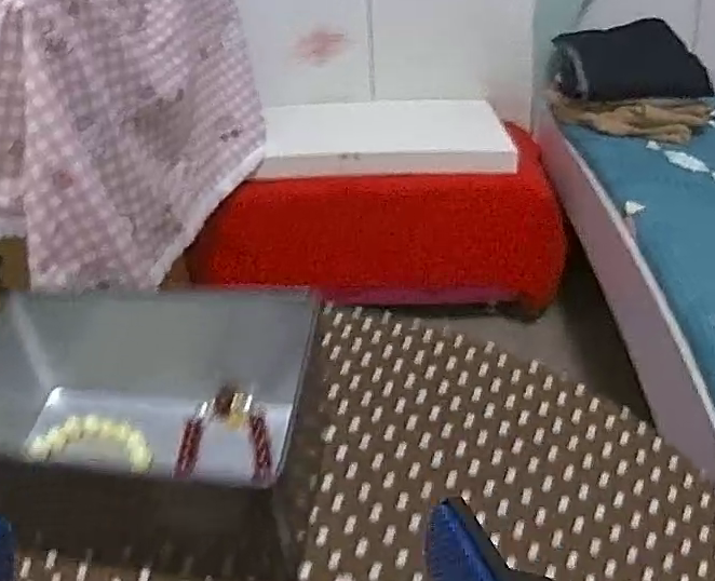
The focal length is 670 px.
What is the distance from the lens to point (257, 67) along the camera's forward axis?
4.884ft

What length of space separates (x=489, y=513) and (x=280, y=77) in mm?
1397

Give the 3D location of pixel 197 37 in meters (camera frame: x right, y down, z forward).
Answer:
(-0.281, -0.482, 1.172)

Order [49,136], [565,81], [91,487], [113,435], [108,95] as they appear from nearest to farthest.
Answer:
1. [91,487]
2. [113,435]
3. [49,136]
4. [108,95]
5. [565,81]

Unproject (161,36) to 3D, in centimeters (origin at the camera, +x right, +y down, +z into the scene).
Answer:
(-31.3, -43.8, 104.3)

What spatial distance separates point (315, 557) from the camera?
0.803ft

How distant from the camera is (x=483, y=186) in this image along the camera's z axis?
1.28 meters

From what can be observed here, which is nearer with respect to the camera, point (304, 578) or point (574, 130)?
point (304, 578)

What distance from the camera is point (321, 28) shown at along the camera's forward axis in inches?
56.99

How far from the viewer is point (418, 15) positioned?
1.43 m

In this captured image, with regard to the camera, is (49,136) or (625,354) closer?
(49,136)

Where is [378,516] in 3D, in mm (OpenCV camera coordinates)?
(11, 91, 261)

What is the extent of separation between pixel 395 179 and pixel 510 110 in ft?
1.51

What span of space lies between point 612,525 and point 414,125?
124.1 cm

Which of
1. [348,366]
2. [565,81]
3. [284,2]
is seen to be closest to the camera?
[348,366]

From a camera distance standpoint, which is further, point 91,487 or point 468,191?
point 468,191

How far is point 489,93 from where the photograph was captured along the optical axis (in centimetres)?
153.9

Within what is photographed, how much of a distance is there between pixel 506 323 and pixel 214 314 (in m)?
1.27

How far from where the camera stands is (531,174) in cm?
132.5

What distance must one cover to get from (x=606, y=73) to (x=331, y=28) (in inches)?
24.27

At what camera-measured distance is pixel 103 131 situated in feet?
2.82

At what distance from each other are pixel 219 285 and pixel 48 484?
1194mm

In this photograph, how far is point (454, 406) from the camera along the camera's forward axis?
0.31 metres
